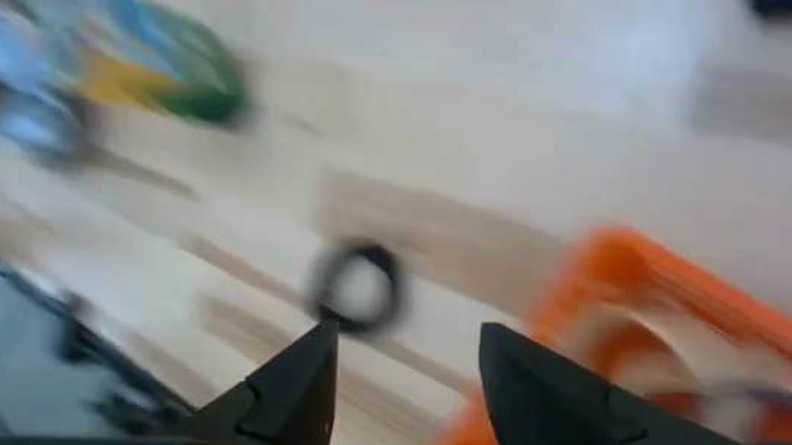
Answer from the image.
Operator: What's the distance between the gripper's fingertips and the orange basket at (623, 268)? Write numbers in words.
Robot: Eight centimetres
